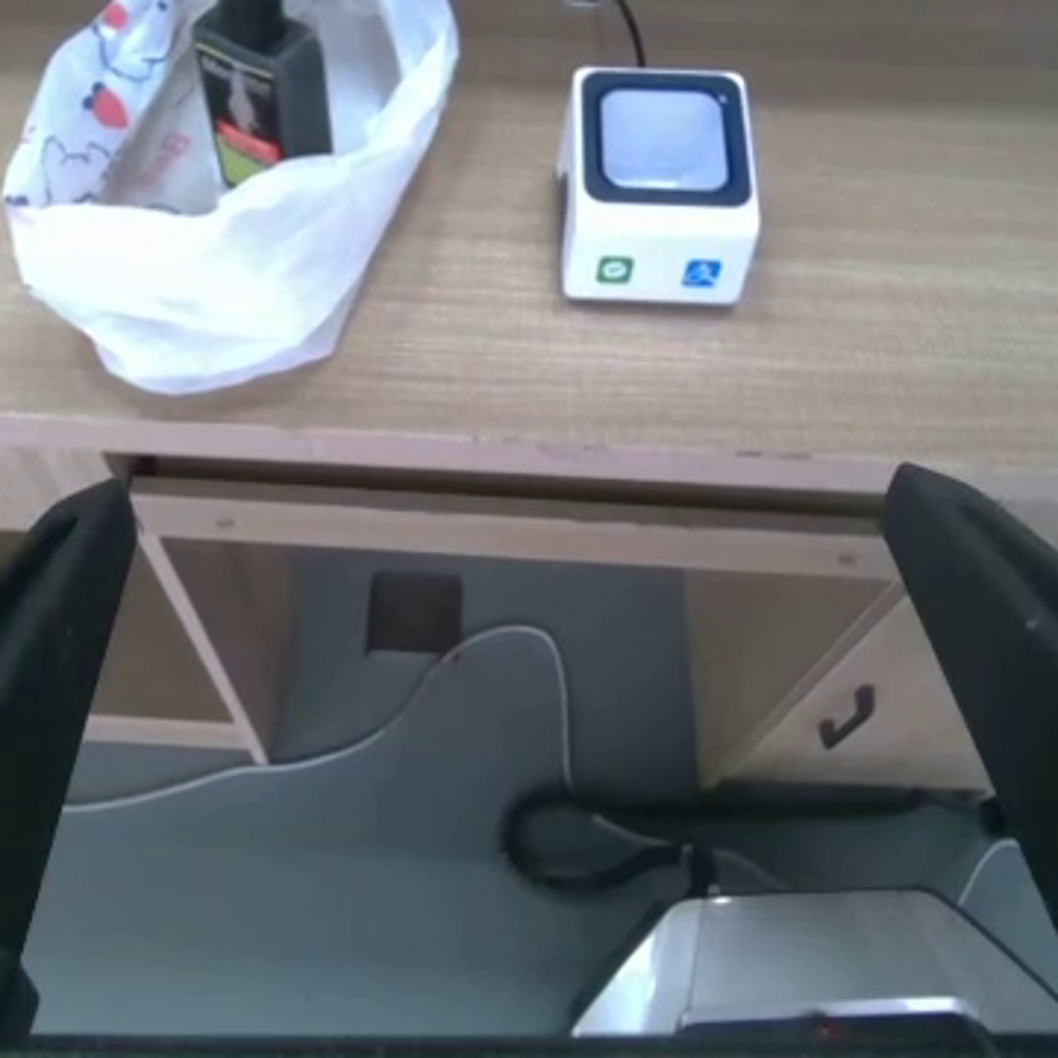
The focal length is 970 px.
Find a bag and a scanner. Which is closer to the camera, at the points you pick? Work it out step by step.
Bag: pixel (210, 239), depth ≈ 42.1 cm
Scanner: pixel (662, 180), depth ≈ 48.9 cm
Comparison: 42.1 < 48.9
Closer: bag
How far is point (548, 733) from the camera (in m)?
1.15
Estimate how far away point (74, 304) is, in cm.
45.0
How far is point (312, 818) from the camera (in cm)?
110.0
